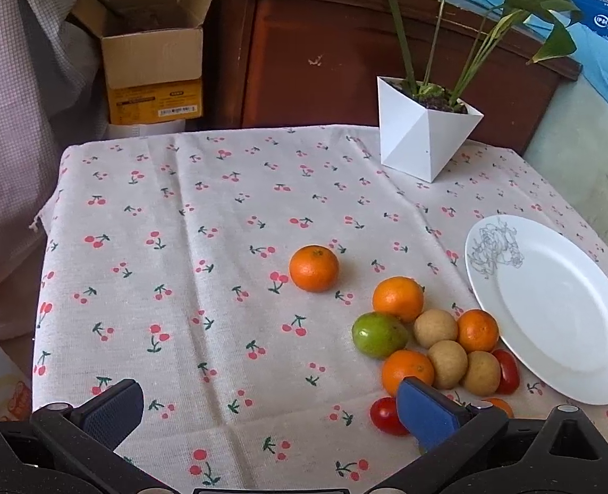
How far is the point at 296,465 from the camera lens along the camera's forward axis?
6.68 inches

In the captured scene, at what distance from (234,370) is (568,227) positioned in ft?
1.382

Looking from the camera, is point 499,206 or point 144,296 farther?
point 499,206

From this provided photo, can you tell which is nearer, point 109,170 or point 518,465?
point 518,465

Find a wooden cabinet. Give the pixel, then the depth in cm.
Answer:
(325, 58), 36.6 cm

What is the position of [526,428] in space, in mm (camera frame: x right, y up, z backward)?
(58, -44, -82)

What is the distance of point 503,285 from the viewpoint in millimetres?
293

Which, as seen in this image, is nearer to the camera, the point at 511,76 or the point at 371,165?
the point at 371,165

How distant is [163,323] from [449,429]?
6.51 inches

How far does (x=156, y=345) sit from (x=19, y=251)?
1.168ft

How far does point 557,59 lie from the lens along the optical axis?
409mm

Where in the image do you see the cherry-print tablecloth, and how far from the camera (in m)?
(192, 345), 0.205 m

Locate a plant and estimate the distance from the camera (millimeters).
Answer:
(426, 132), 347 millimeters

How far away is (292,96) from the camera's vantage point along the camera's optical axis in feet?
1.278

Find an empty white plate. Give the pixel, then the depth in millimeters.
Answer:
(554, 313), 286 millimeters

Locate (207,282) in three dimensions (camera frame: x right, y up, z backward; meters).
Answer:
(-0.059, -0.022, -0.239)

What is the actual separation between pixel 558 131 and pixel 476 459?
590 millimetres

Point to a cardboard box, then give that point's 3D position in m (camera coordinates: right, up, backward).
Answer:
[152,52], at (-0.175, 0.238, -0.413)

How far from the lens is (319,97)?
1.307 ft

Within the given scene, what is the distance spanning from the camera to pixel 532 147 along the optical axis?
54.4 centimetres

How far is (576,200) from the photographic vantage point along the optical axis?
1.564ft

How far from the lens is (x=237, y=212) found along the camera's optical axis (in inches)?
11.55
